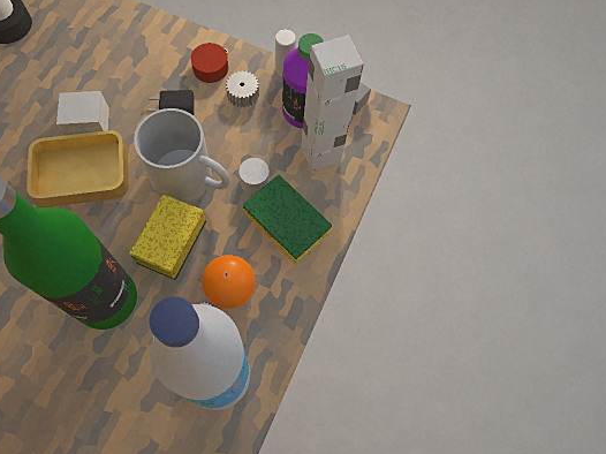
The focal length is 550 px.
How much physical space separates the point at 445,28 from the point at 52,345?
1.651 m

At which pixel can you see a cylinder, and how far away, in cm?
(254, 175), 69.0 cm

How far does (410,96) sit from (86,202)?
1.271 metres

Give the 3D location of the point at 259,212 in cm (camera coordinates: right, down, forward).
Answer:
(-5.4, -1.8, 67.8)

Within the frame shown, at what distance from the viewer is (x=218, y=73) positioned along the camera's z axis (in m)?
0.761

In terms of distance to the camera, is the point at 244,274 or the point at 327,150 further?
the point at 327,150

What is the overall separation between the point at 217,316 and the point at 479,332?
1.174 metres

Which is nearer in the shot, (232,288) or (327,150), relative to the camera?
(232,288)

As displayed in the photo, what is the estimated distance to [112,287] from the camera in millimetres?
560

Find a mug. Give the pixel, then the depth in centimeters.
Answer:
[173, 146], 71.7 centimeters

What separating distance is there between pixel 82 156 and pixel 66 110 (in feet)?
0.205

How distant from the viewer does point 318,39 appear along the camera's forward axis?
0.642 metres

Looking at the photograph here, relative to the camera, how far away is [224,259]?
62.3 cm

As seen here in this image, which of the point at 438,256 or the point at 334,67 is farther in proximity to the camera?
the point at 438,256

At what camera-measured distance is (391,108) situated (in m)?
0.773

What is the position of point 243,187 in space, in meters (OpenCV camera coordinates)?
(-0.077, -0.052, 0.707)

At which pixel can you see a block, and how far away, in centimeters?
[82, 112], 69.9 centimeters

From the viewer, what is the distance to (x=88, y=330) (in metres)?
0.637

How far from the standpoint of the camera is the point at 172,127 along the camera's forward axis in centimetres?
67.5

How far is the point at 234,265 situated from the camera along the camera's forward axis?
618 millimetres
